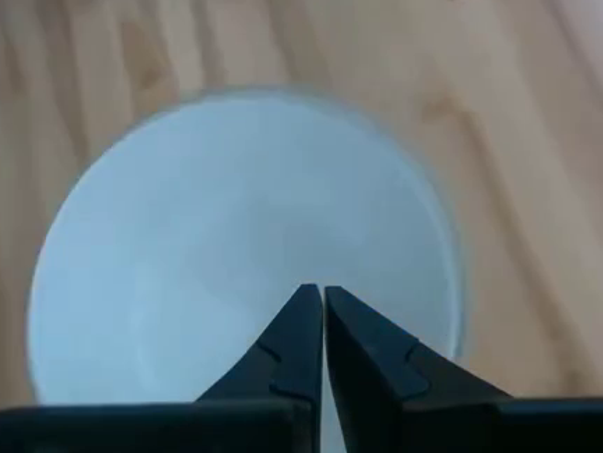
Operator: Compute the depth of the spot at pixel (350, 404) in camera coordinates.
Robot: 8.4cm
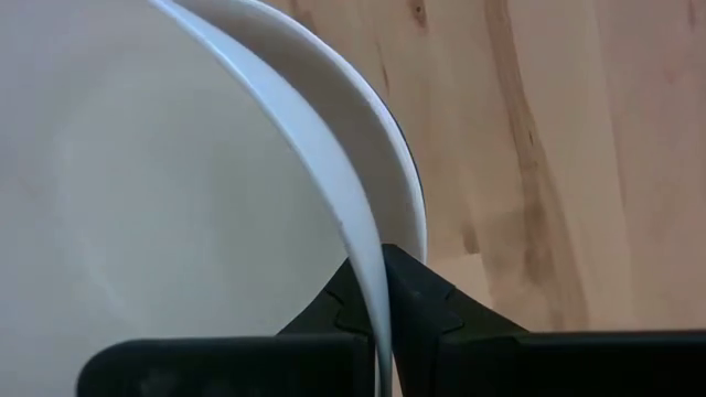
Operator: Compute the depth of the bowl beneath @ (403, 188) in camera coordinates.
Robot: 12.8cm
